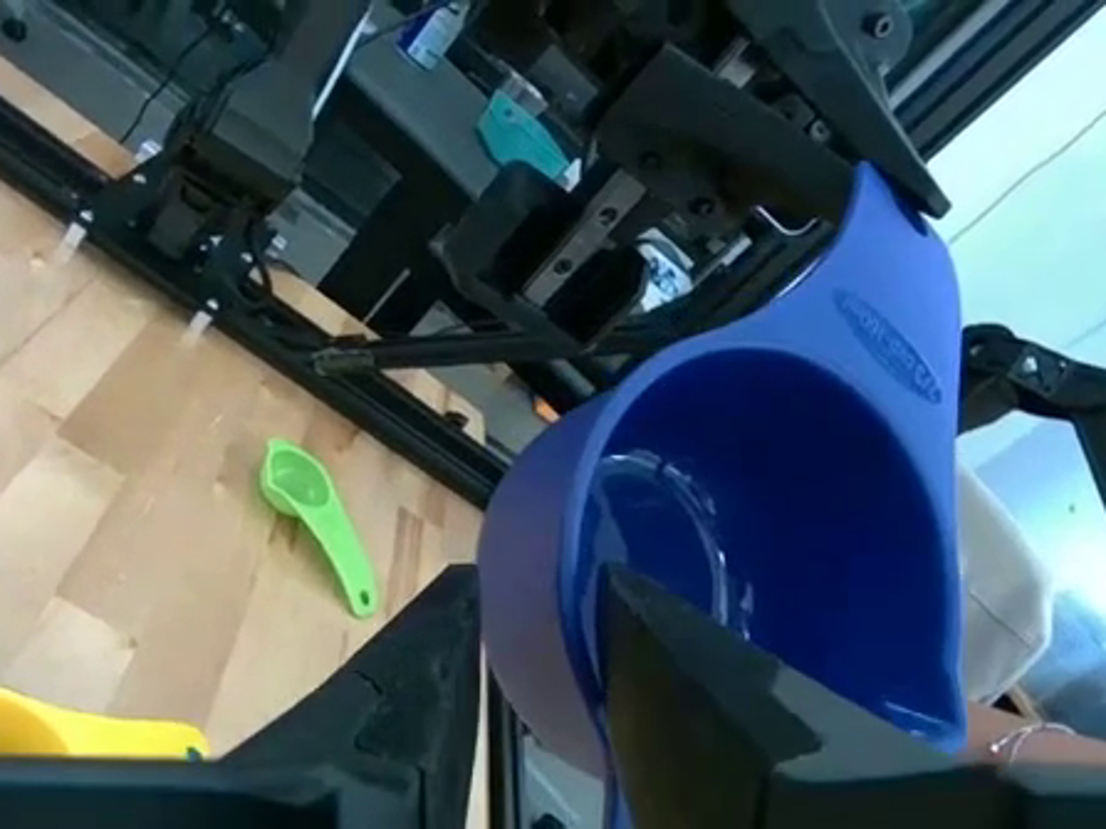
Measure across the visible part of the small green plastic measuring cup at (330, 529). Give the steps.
True size ≈ 12.5 cm
Endpoints: (267, 445), (377, 591)
Apparent size = √((377 - 267)² + (591 - 445)²) = 183 px
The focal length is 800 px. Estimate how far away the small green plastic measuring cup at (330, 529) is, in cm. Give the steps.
Depth = focal length × true size / apparent size = 800 × 12.5 / 183 = 54.6 cm
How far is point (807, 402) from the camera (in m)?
0.145
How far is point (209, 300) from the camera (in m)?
0.627
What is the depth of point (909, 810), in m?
0.043
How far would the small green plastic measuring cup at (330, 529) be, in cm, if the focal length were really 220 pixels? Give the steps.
Depth = focal length × true size / apparent size = 220 × 12.5 / 183 = 15.0 cm
